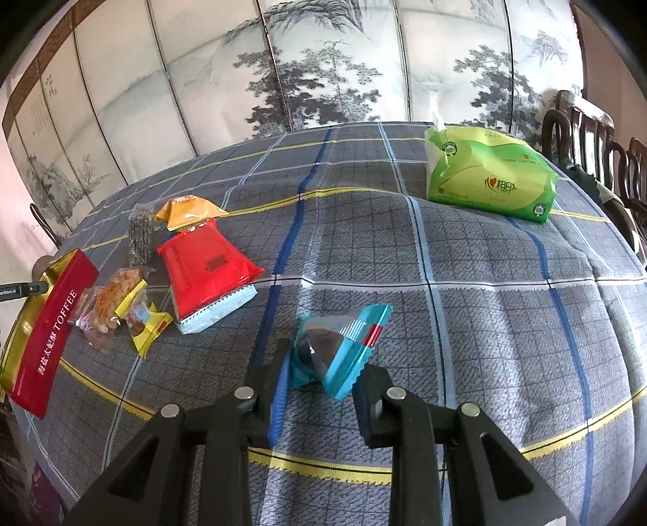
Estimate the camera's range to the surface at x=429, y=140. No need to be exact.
20 centimeters
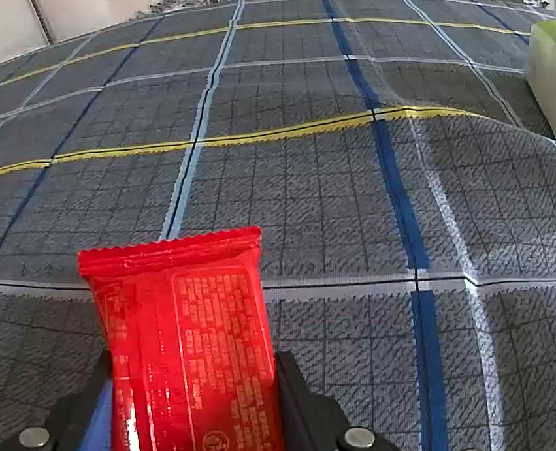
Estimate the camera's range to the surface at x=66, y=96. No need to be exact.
32 centimeters
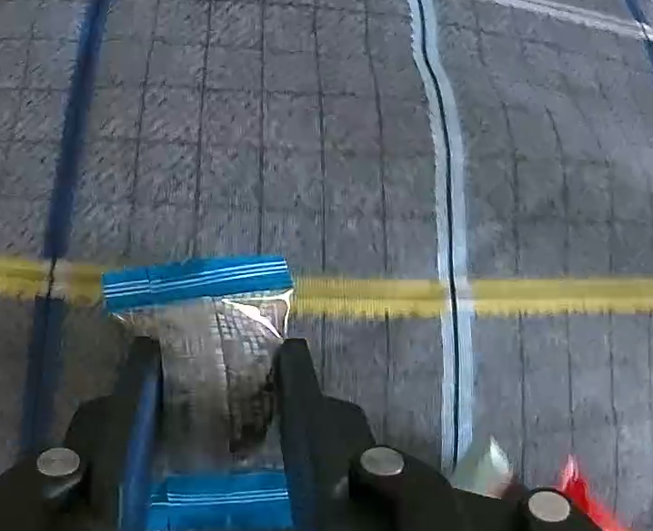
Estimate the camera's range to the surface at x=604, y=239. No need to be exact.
16 centimeters
